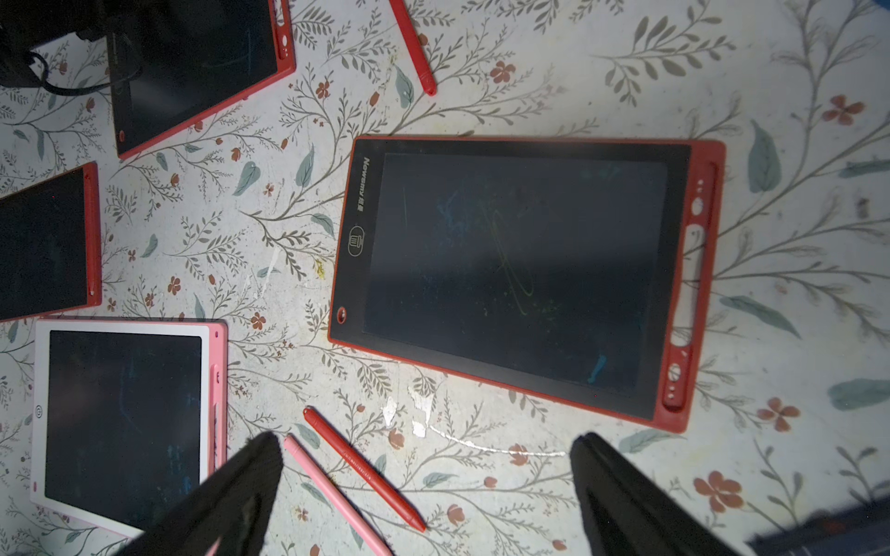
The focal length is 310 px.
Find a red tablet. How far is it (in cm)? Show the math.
Pixel: (515, 269)
Endpoints: (338, 236), (709, 289)
Span in the image = √((709 - 338)² + (289 - 236)²) = 375 px
Physical span ≈ 22.6 cm
Depth = focal length × physical span / span in the image = 310 × 22.6 / 375 = 18.7 cm
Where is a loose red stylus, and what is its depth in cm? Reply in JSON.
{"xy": [364, 469], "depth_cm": 21.8}
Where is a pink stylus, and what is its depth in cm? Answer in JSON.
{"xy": [332, 491], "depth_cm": 22.6}
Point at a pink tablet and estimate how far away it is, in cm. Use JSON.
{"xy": [121, 423], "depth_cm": 29.7}
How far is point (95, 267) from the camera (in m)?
0.318
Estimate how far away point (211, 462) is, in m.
0.262
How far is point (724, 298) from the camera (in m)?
0.161
